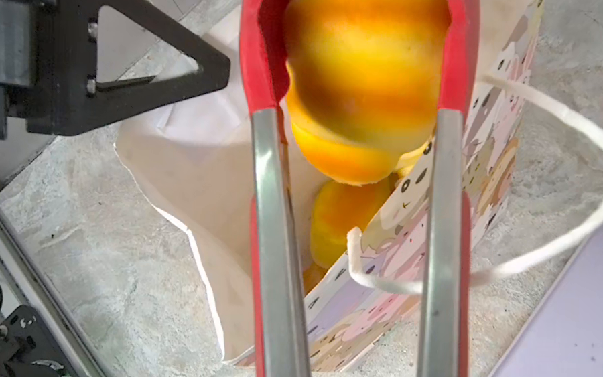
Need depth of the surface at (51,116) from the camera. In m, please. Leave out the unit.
0.206
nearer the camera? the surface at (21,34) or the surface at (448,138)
surface at (448,138)
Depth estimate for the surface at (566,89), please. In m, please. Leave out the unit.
0.446
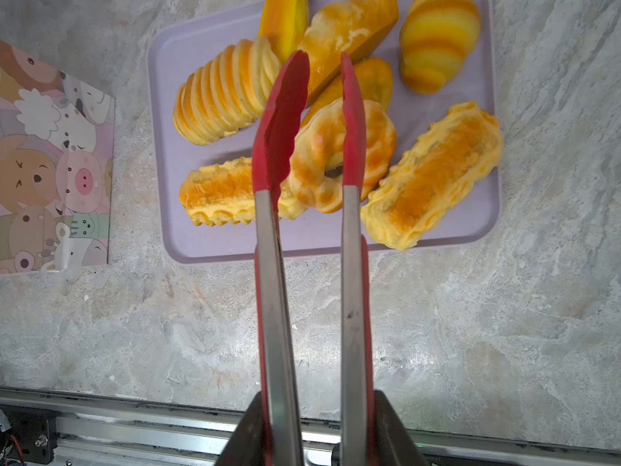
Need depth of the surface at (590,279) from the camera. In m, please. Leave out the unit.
0.247
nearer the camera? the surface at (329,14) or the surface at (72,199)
surface at (329,14)
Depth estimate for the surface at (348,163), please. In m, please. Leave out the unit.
0.106
